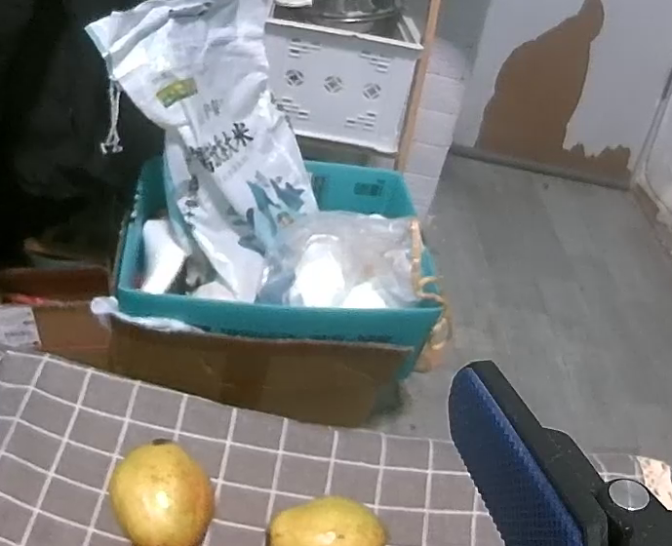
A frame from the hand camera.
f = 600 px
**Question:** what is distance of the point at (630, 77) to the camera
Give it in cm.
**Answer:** Along the camera's viewing axis, the point at (630, 77) is 161 centimetres out.

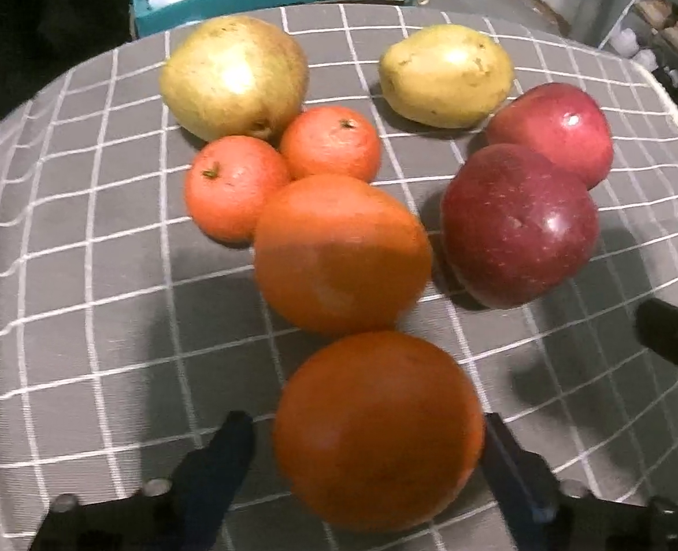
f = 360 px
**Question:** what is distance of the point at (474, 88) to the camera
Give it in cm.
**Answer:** Along the camera's viewing axis, the point at (474, 88) is 15 centimetres out.

